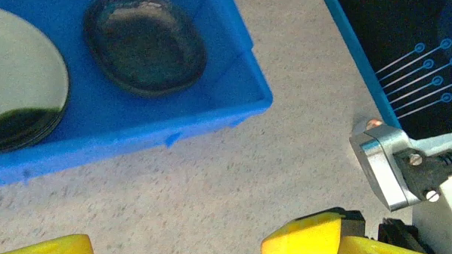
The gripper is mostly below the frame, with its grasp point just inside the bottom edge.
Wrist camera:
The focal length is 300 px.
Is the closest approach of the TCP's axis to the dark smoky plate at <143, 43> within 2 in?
No.
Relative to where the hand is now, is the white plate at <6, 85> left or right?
Left.
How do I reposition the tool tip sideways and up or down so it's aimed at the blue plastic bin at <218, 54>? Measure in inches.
Right: 0.2 in, then up: 0.2 in.
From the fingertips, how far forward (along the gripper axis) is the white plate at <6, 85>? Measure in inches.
7.9 in.
